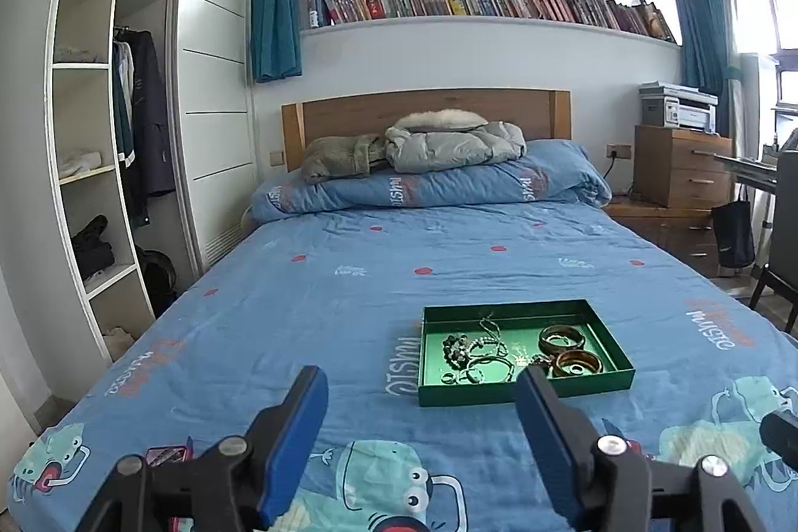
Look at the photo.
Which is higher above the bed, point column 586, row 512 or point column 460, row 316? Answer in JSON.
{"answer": "point column 586, row 512"}

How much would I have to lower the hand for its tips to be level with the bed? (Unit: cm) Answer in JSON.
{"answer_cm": 26.8}

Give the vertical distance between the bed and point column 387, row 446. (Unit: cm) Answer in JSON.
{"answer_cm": 0.0}

